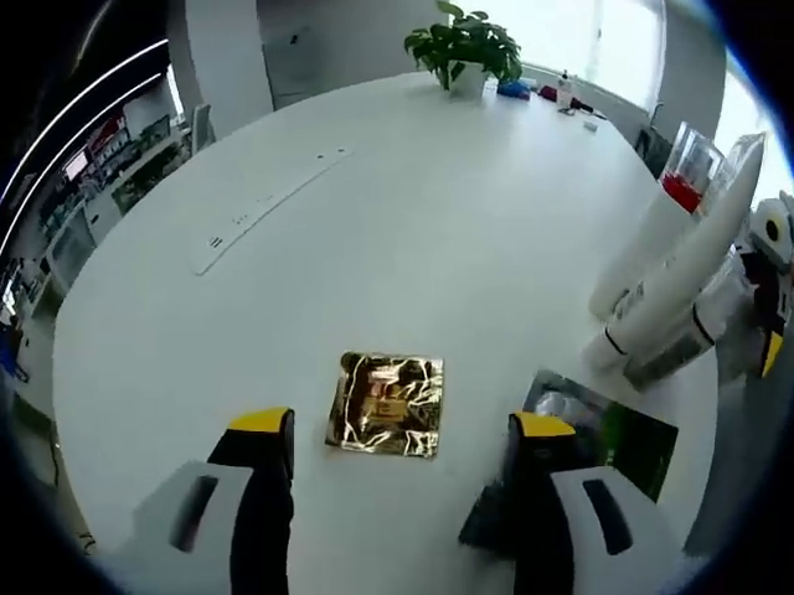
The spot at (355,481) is 0 mm above the tabletop.
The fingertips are 25 mm off the tabletop.
